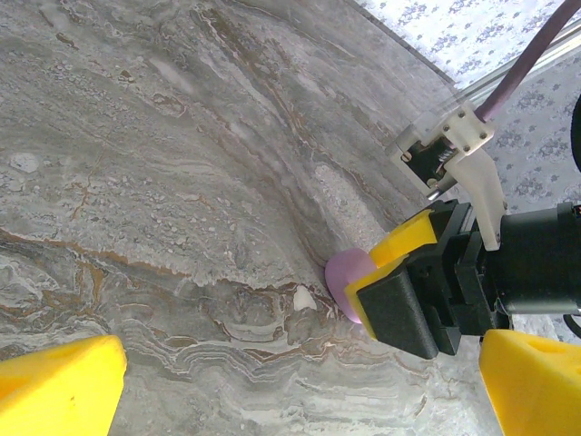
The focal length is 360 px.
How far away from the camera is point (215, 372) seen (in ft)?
0.63

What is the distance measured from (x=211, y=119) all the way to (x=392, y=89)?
0.34 m

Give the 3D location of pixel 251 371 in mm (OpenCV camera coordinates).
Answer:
(-25, 89, 207)

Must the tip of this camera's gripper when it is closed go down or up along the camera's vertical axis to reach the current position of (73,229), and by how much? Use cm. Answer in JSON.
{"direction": "up", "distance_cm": 3.0}

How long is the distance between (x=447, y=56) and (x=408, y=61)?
0.17m

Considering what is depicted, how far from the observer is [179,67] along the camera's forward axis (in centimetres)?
25.1

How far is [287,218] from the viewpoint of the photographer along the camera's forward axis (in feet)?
0.89

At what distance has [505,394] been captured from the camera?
3.26 inches

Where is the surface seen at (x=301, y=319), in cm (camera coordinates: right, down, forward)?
(0.5, 6.9, 24.5)

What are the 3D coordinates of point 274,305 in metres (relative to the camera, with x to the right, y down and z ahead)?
(-0.013, 0.057, 0.234)

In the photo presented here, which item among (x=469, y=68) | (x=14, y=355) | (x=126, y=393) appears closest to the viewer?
(x=14, y=355)

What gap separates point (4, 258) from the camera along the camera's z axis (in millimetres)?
149

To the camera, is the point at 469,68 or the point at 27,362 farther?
the point at 469,68

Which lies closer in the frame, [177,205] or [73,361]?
[73,361]

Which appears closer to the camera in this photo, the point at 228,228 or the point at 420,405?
the point at 228,228

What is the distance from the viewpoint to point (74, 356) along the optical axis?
7.7 cm

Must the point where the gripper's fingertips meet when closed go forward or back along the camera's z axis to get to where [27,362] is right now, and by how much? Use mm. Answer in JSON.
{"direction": "back", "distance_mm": 19}

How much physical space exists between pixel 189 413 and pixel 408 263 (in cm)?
13.7

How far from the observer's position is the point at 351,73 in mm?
433

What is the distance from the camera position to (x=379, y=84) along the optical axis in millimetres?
478

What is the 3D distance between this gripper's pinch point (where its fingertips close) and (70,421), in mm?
52

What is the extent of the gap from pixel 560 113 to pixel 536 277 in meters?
0.70

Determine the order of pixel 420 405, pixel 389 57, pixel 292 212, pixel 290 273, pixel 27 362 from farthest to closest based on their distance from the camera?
1. pixel 389 57
2. pixel 420 405
3. pixel 292 212
4. pixel 290 273
5. pixel 27 362

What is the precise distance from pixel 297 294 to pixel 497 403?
0.561 ft

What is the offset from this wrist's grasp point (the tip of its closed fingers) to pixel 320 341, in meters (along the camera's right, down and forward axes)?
(0.017, 0.051, 0.156)

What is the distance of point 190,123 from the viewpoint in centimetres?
24.0

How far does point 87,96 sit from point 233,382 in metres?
0.18
